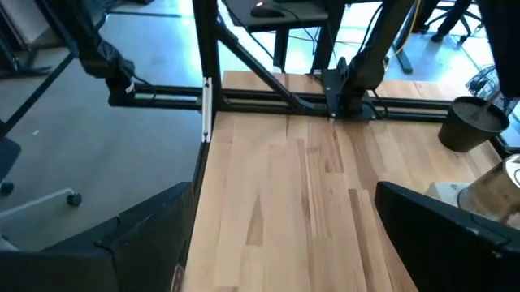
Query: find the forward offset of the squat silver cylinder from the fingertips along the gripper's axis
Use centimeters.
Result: 20.1 cm
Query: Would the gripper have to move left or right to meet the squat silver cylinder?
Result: Right
